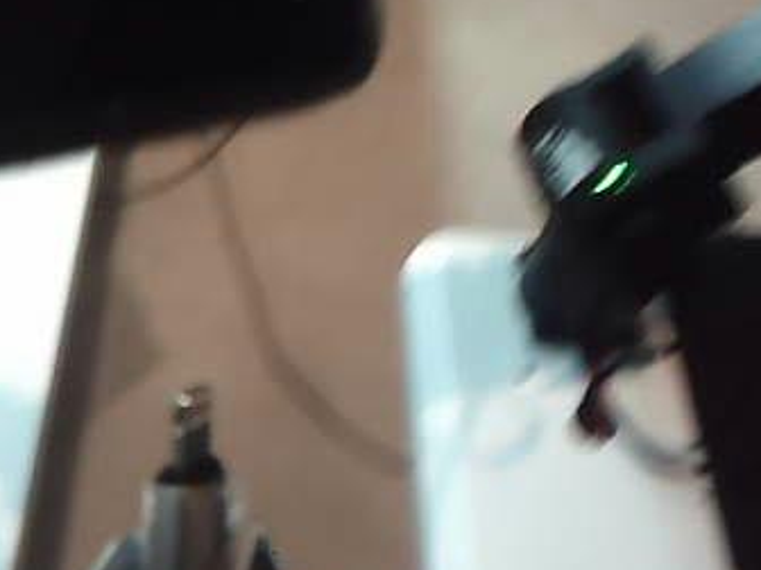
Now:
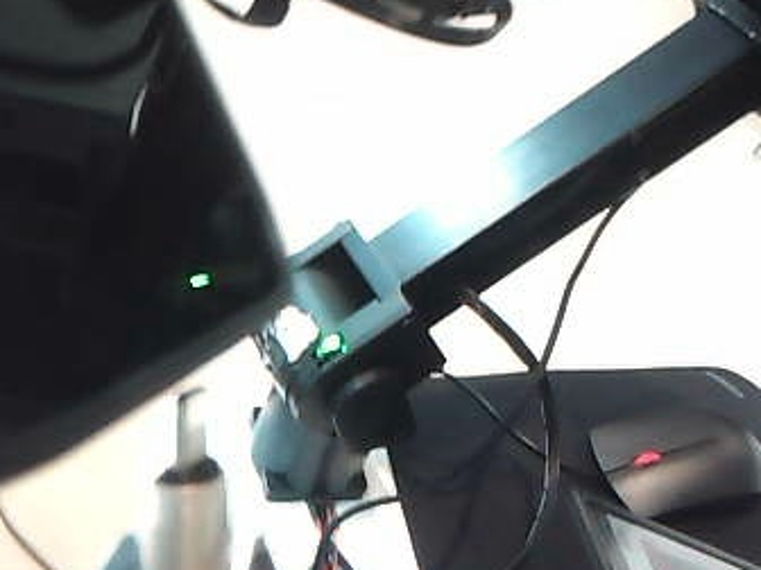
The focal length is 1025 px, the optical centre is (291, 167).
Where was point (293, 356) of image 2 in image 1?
[569, 186]
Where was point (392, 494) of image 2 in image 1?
[673, 344]
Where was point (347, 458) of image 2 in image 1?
[626, 303]
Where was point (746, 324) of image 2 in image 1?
out of view
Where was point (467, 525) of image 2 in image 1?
[758, 385]
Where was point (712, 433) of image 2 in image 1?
out of view
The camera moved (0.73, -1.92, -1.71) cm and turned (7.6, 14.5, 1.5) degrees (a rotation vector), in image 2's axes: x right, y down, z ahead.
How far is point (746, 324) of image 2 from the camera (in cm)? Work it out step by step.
In image 1: out of view, so can't triangulate
Depth ≈ 211.1 cm
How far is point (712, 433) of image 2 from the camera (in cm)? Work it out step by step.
In image 1: out of view, so can't triangulate
Depth ≈ 64.0 cm
